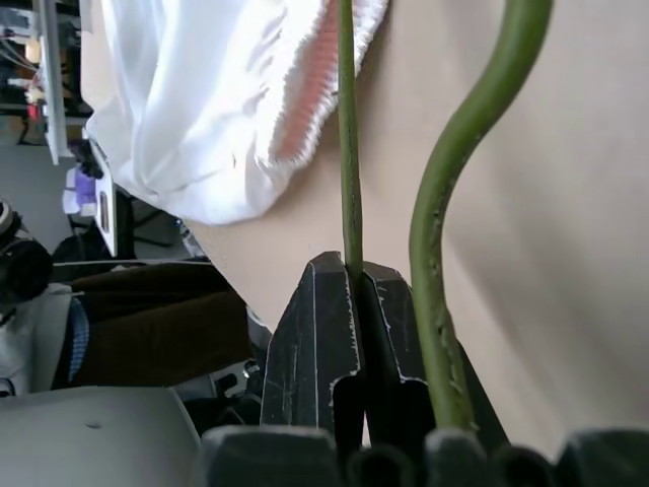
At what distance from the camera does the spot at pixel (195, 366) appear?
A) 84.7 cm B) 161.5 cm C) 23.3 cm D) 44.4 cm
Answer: A
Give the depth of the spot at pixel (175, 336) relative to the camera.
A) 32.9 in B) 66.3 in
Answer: A
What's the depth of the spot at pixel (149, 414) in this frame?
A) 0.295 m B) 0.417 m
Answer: A
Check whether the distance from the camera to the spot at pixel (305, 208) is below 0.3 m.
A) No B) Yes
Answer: B
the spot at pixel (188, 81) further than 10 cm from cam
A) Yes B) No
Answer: A
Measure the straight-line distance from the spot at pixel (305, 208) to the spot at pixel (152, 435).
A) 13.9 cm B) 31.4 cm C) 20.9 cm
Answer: C
